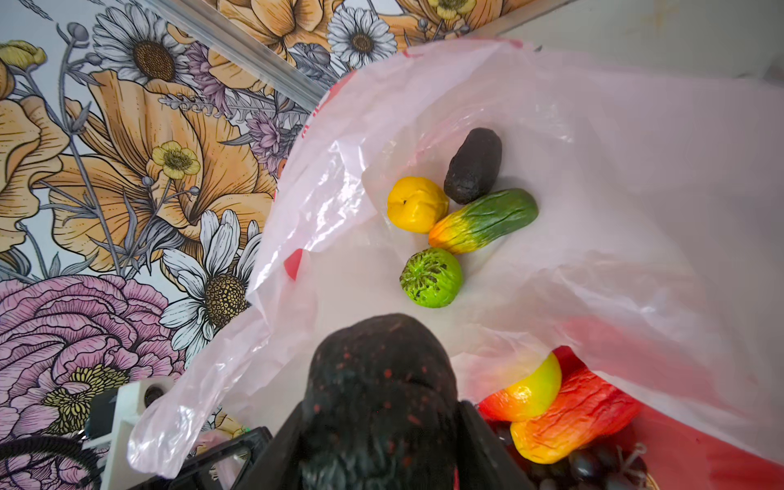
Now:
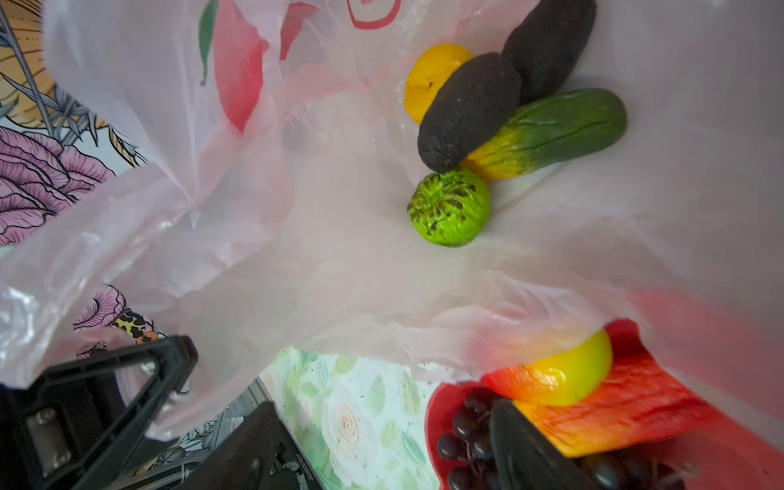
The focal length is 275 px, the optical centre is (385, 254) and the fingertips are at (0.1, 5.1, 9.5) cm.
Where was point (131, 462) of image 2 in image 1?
out of view
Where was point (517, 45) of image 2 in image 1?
[456, 168]
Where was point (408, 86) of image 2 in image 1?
[389, 202]
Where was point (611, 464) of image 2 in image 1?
[586, 457]
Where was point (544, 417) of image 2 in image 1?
[533, 431]
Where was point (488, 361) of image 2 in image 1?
[479, 393]
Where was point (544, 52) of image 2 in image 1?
[474, 170]
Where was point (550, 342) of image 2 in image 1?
[518, 371]
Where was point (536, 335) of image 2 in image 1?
[508, 367]
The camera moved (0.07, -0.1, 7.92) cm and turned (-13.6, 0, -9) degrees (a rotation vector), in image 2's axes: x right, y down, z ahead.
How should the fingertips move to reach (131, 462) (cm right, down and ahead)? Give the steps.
Same point in image 1: out of view, so can't triangulate
Depth by eye ~ 14.8 cm
Right of the camera ~ -13.7 cm
Down from the camera ~ 10.4 cm
Offset = (right, down, depth) - fingertips = (-13.7, 10.4, 14.8) - (0.1, 5.1, 9.5) = (-13.8, 5.3, 5.3) cm
Is that point where the fingertips would close? no
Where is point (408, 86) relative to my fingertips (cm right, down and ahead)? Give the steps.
Same point in image 1: (389, 202)
Lens distortion: small, but non-square pixels can throw off triangulation
Depth by eye ~ 26.8 cm
Right of the camera ~ 2.3 cm
Down from the camera ~ -15.4 cm
Offset = (right, down, depth) - fingertips = (2.3, -15.4, 26.8) - (0.1, 5.1, 9.5) = (2.2, -20.5, 17.3) cm
Is that point where the fingertips would close? no
